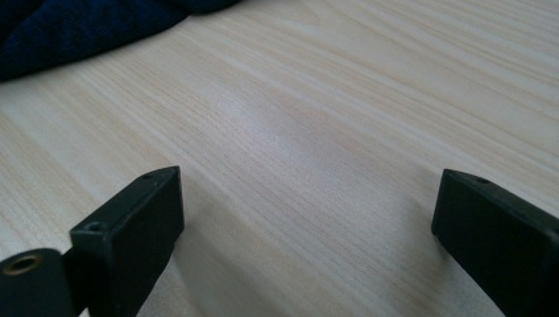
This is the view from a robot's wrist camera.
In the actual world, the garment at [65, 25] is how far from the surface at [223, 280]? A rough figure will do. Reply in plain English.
My estimate is 14cm.
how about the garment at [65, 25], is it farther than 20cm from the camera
No
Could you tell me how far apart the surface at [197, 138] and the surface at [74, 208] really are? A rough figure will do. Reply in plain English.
My estimate is 5cm.
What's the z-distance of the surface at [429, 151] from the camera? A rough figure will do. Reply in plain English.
I'd say 12cm.
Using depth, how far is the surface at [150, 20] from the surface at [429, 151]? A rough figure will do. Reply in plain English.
About 15cm apart.
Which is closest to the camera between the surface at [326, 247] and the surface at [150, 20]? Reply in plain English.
That's the surface at [326, 247].
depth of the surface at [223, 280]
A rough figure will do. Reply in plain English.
Close to 10cm.
